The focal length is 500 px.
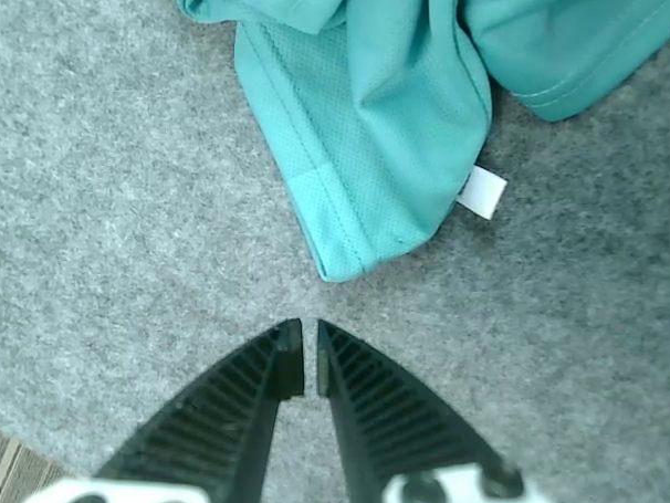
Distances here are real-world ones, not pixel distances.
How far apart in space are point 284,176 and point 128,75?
70 millimetres

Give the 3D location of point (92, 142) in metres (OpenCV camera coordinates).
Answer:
(-0.093, -0.042, 0.191)

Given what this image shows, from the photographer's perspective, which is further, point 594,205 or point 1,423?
point 1,423

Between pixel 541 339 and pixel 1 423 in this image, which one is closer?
pixel 541 339

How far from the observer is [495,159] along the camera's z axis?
0.17 meters

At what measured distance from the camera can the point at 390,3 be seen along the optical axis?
0.445ft

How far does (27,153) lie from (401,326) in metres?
0.16

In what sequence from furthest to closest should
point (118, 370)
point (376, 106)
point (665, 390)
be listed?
point (118, 370) > point (665, 390) > point (376, 106)

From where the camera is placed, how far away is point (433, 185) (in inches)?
6.34

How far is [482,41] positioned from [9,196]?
0.19 meters

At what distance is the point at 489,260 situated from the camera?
17.8 cm

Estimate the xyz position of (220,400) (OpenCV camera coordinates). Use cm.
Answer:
(-2.3, 3.0, 10.0)

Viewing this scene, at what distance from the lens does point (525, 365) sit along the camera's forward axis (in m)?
0.18

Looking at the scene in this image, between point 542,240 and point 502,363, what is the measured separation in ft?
0.15

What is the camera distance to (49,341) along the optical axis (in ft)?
0.69

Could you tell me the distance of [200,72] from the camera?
18.0 cm

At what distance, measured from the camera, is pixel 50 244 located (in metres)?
0.20
